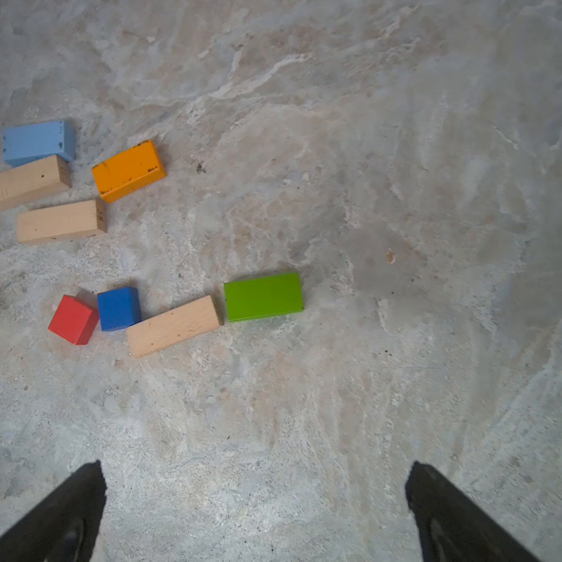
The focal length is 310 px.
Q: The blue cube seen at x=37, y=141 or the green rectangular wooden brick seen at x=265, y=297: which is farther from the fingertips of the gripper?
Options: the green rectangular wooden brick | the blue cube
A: the blue cube
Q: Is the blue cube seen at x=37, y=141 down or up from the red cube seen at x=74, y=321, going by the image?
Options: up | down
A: up
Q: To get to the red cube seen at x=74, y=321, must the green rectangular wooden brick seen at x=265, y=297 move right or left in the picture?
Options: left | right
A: left
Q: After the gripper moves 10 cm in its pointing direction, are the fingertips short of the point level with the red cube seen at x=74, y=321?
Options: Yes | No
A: Yes
